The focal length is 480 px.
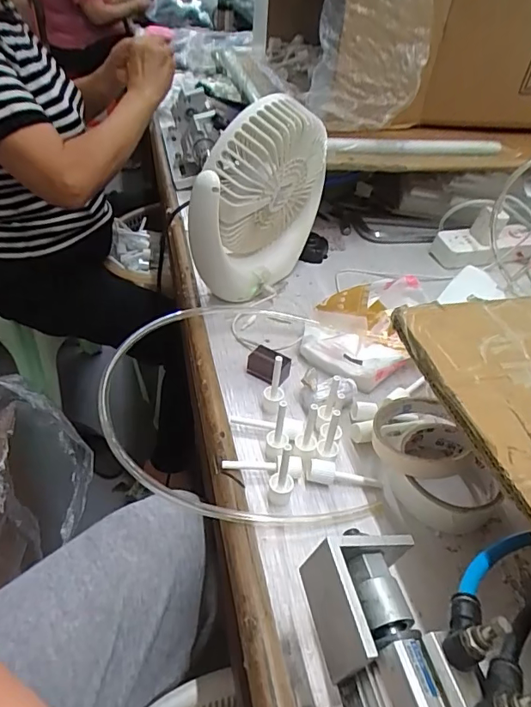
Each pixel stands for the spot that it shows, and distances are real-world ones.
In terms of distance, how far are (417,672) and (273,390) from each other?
26.6cm

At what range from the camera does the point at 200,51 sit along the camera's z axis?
4.220 feet

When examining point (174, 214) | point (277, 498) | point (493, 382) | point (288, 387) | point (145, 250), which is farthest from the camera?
point (145, 250)

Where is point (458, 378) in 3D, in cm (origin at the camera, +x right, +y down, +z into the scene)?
(12.3, 1.6, 30.6)

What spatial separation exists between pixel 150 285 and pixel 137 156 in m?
1.612

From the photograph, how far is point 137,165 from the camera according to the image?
2367 mm

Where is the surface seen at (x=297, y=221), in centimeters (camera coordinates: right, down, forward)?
(4.0, -16.5, 60.0)

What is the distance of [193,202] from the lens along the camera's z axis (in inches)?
18.54

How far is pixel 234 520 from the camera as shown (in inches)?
14.12

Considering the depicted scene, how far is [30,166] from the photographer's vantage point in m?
0.629

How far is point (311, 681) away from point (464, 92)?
877mm

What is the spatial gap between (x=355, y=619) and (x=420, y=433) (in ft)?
0.720

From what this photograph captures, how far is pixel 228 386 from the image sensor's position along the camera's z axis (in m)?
0.473

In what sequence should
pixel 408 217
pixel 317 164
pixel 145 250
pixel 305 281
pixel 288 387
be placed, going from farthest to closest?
pixel 145 250
pixel 408 217
pixel 305 281
pixel 317 164
pixel 288 387

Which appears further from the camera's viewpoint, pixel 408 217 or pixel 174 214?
pixel 408 217

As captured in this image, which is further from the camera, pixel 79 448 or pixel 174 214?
pixel 79 448

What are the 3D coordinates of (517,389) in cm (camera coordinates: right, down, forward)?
(15.9, 2.3, 30.3)

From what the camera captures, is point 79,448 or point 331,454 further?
point 79,448

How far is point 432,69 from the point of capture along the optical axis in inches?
28.68

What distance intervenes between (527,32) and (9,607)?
1012mm

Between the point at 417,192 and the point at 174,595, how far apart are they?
69.7 centimetres

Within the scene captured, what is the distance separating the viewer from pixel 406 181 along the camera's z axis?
32.32 inches

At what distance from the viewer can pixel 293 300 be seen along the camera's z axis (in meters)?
0.601
